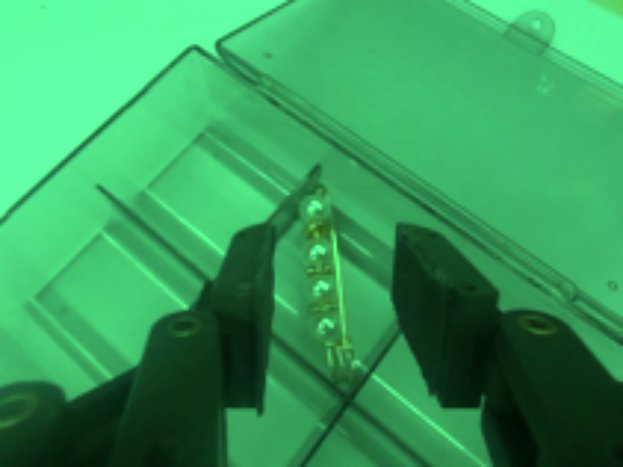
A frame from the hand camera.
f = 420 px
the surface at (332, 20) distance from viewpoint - 209mm
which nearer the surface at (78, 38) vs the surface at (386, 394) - The surface at (386, 394)
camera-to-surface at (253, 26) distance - 212mm
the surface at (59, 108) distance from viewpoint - 197mm
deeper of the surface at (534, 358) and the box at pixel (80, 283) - The box at pixel (80, 283)
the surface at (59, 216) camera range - 150mm
